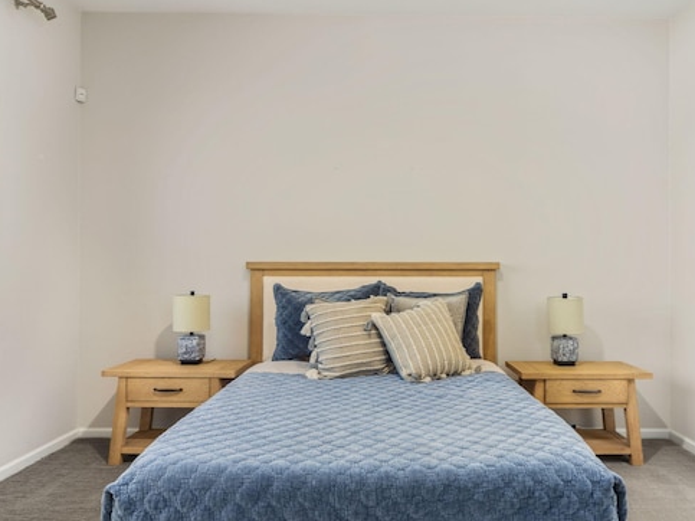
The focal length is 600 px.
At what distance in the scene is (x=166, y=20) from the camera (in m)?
4.01

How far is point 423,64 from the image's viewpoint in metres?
3.95

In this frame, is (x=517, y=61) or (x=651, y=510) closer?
(x=651, y=510)

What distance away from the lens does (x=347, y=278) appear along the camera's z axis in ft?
12.6

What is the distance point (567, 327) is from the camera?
3502mm

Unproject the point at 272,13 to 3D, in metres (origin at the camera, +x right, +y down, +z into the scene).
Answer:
(-0.49, -1.61, 3.95)

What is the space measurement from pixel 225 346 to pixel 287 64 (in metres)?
1.90

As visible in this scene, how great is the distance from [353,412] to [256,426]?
1.29 feet

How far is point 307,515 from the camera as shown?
166 cm

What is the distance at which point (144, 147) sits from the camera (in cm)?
400

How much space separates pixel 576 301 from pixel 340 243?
1503mm

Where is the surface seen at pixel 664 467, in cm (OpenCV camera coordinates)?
(176, 115, 328)

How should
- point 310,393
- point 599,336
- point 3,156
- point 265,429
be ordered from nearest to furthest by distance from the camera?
1. point 265,429
2. point 310,393
3. point 3,156
4. point 599,336

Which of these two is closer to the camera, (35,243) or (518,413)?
(518,413)

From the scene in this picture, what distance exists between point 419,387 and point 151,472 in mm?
1362

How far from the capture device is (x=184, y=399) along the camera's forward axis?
3.42m

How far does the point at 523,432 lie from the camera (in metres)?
2.04

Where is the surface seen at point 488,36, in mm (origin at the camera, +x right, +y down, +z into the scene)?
(930, -1473, 3939)

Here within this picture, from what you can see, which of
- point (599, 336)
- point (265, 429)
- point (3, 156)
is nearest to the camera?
point (265, 429)

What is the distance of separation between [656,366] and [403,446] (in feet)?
8.84

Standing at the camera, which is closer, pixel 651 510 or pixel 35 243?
pixel 651 510

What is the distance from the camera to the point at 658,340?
386 centimetres

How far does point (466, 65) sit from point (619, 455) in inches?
102
